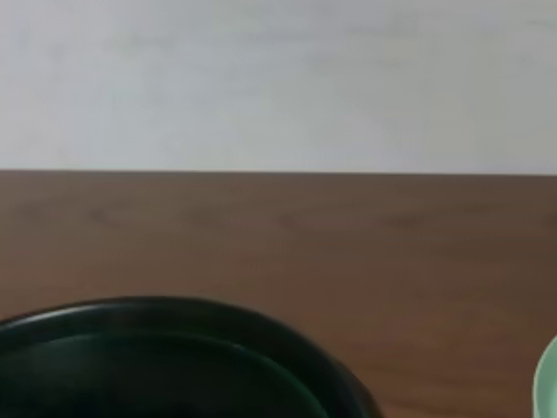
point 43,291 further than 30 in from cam no
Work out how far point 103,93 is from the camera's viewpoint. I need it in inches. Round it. around 29 in
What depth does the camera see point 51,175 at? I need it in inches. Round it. around 31 in
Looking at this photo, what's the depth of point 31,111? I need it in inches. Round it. around 30 in
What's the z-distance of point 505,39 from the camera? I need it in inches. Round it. around 21 in
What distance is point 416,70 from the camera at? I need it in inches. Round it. around 23 in
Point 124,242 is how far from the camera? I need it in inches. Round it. around 23 in
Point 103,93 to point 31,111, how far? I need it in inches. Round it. around 4 in
